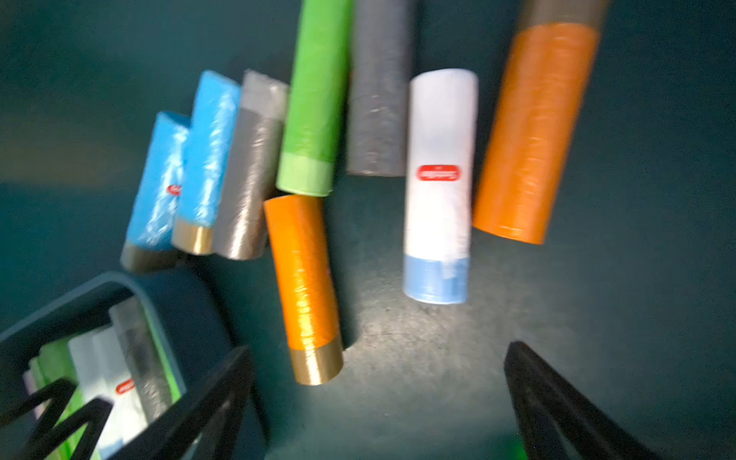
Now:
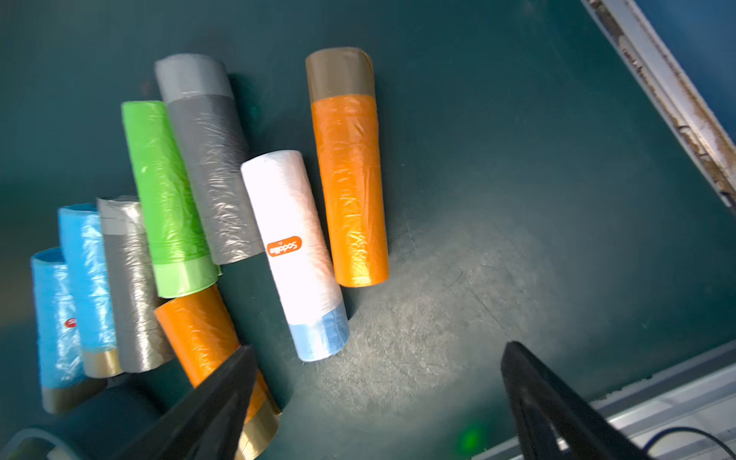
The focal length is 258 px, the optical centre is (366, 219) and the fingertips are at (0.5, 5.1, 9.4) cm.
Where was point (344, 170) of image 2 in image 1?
[547, 107]
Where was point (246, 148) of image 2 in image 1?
[414, 64]
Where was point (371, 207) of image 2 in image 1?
[555, 157]
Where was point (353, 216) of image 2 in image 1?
[537, 160]
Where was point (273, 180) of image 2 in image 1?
[454, 99]
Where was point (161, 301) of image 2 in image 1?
[274, 194]
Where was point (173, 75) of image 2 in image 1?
out of view
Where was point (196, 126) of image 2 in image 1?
[389, 19]
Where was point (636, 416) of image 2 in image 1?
out of view
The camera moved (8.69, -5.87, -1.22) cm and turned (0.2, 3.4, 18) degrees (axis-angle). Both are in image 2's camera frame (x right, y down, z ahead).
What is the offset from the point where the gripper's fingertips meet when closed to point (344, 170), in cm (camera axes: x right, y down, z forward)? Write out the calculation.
Same point in image 1: (547, 107)
Lens distortion: small
Without the rotation = (547, 107) rotated by (-0.2, -3.4, -18) degrees = (484, 66)
Parallax in x = 484 − 344 = 140 px
Pixels from centre = 484 − 366 = 118 px
Depth = (focal length × move right − pixels from centre × move ahead) ÷ parallax = (258 × 8.69 − 118 × (-1.22)) ÷ 140 = (2242.02 − (-143.96)) ÷ 140 = 2385.98 ÷ 140 = 17.0 cm
Right of the camera = (x − centre x) × depth ÷ focal length = (344 − 366) × 17.0 ÷ 258 = -1.4 cm
Down from the camera = (y − centre y) × depth ÷ focal length = (170 − 219) × 17.0 ÷ 258 = -3.2 cm
From the fingertips = (right, down, depth) − fingertips = (-1.4, -3.2, 17.0) − (0.5, 5.1, 9.4) = (-1.9, -8.3, 7.6) cm
If I closed now, would that point be between the fingertips? no
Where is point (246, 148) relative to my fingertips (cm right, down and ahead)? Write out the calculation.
Same point in image 1: (414, 64)
Lens distortion: small
Without the rotation = (414, 64) rotated by (-0.2, -3.4, -18) degrees = (349, 61)
Parallax in x = 349 − 246 = 103 px
Pixels from centre = 349 − 366 = -17 px
Depth = (focal length × move right − pixels from centre × move ahead) ÷ parallax = (258 × 8.69 − (-17) × (-1.22)) ÷ 103 = (2242.02 − 20.74) ÷ 103 = 2221.28 ÷ 103 = 21.6 cm
Right of the camera ≈ -10.1 cm
Down from the camera ≈ -5.5 cm
From the fingertips = (right, down, depth) − fingertips = (-10.1, -5.5, 21.6) − (0.5, 5.1, 9.4) = (-10.6, -10.6, 12.2) cm
If I closed now, would that point be between the fingertips? no
